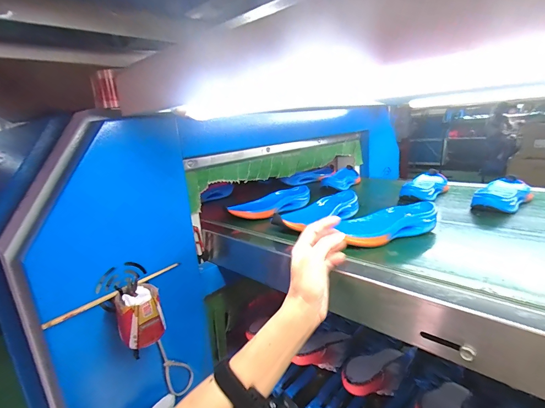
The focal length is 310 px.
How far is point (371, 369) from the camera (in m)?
0.68
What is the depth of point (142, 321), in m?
0.51
